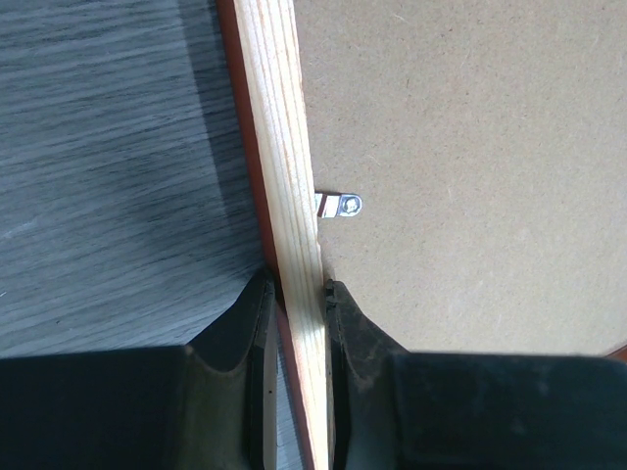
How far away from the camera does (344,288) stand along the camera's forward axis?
0.13m

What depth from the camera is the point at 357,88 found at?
128 millimetres

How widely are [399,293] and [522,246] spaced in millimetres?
68

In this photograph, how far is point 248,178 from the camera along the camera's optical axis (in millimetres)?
131

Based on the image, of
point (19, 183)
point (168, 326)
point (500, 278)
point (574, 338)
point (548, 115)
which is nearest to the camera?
point (19, 183)

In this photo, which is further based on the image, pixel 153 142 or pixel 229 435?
pixel 153 142

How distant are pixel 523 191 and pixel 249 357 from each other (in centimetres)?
14.8

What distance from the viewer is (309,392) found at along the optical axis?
0.17m

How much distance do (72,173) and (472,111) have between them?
0.422 feet

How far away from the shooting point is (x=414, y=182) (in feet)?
0.50

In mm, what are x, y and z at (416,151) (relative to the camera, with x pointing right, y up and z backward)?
(36, 29, -147)

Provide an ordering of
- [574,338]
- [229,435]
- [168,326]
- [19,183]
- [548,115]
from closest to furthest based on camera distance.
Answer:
[229,435] < [19,183] < [168,326] < [548,115] < [574,338]

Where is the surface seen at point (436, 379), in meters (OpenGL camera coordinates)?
(0.010, -0.011, -0.033)

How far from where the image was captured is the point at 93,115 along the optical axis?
0.10 metres

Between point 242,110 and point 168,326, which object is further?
point 168,326

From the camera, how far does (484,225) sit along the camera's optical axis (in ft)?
0.58

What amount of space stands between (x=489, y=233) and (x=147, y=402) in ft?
0.57

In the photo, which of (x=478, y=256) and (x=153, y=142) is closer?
(x=153, y=142)

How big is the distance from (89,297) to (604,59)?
0.21 meters

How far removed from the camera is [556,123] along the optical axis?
0.556 ft

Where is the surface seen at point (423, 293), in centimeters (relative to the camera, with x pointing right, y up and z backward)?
(4.7, -2.5, -18.2)

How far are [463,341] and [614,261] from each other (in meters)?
0.11

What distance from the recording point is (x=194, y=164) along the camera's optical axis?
0.12m
